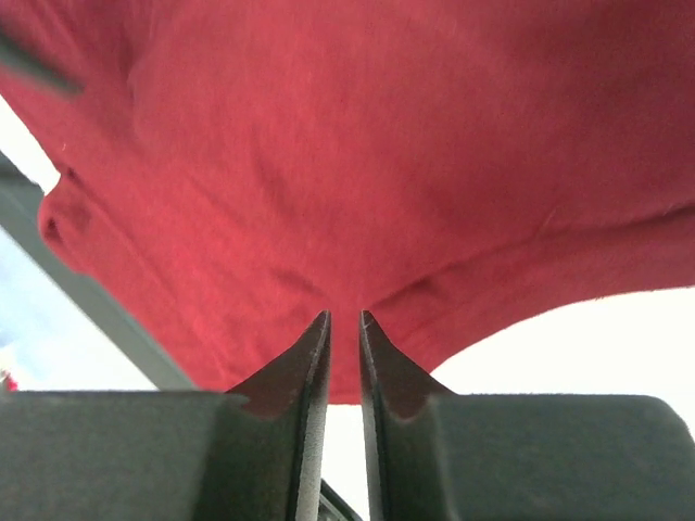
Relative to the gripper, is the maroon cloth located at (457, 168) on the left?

no

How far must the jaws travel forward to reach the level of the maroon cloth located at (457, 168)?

roughly 6.5 cm

